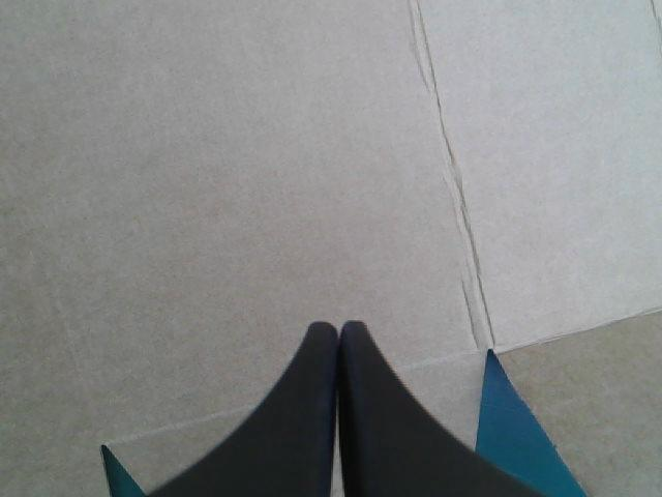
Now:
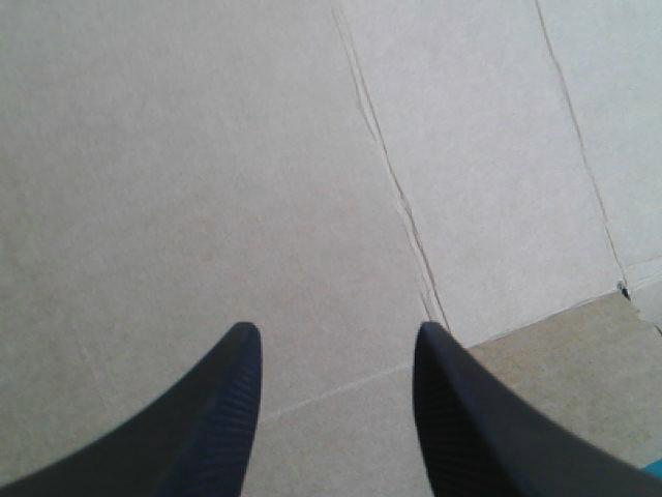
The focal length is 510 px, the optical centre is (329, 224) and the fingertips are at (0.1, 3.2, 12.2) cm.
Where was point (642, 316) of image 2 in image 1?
out of view
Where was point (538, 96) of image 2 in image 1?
[631, 58]
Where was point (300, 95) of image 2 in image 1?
[343, 29]
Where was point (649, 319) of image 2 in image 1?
out of view
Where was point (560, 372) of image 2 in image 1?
[623, 392]
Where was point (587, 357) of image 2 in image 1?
[658, 377]
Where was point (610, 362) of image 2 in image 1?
out of view
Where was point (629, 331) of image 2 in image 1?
out of view
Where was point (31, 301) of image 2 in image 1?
[1, 241]
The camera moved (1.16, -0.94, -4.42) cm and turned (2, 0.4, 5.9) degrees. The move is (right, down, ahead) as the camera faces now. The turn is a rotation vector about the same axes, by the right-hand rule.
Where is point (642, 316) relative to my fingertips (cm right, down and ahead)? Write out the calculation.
Match in image 1: out of view, so can't triangulate
Depth by eye: about 25.9 cm
Right of the camera: about 15.7 cm
Down from the camera: about 4.6 cm
From the fingertips = (right, down, depth) - fingertips = (15.7, 4.6, 25.9) - (0.1, 3.2, 12.2) = (15.6, 1.4, 13.7) cm
Is that point where the fingertips would close? no
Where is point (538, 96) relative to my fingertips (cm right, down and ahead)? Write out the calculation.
Match in image 1: (631, 58)
Lens distortion: small
With the camera's turn undone = (631, 58) rotated by (-2, -0.4, -5.9) degrees = (605, 49)
Parallax in x = 605 - 538 = 67 px
Pixels from centre = 605 - 329 = 276 px
Depth = (focal length * move right - pixels from centre * move ahead) / parallax = (510 * 1.16 - 276 * (-4.42)) / 67 = (591.6 - (-1219.92)) / 67 = 1811.52 / 67 = 27.0 cm
Right of the camera: about 10.9 cm
Down from the camera: about -6.7 cm
From the fingertips = (right, down, depth) - fingertips = (10.9, -6.7, 27.0) - (0.1, 3.2, 12.2) = (10.8, -9.9, 14.8) cm
Is that point where the fingertips would close? no
